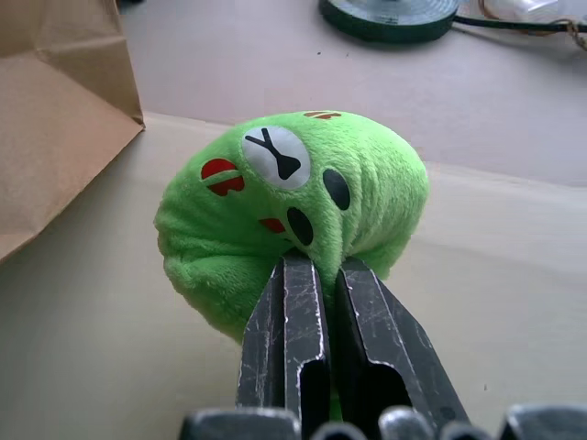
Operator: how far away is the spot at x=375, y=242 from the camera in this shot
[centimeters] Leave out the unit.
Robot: 9.9
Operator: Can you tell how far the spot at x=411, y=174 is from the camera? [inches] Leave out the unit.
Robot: 3.9
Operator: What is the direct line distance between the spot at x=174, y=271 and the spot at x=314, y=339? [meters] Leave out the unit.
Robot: 0.060
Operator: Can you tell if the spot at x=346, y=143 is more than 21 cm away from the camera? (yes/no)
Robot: no
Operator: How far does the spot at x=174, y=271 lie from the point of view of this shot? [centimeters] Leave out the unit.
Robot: 10.7
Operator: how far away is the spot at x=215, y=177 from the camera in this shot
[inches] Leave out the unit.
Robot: 4.0
